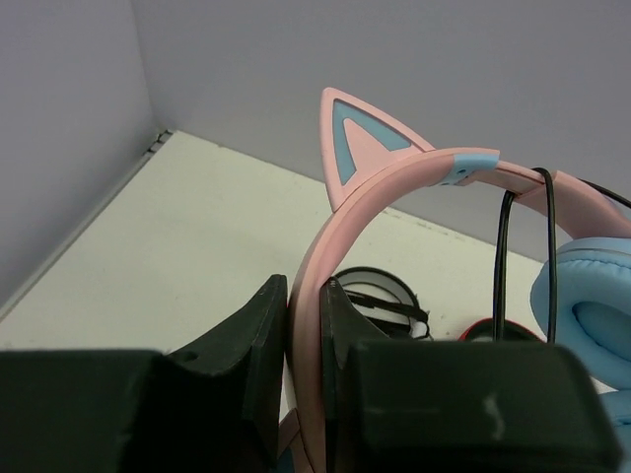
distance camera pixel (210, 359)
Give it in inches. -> It's 2.8 in away.
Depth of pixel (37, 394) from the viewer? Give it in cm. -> Its depth is about 3.2 cm.
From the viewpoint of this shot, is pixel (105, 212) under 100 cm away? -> Yes
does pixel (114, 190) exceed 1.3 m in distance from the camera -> No
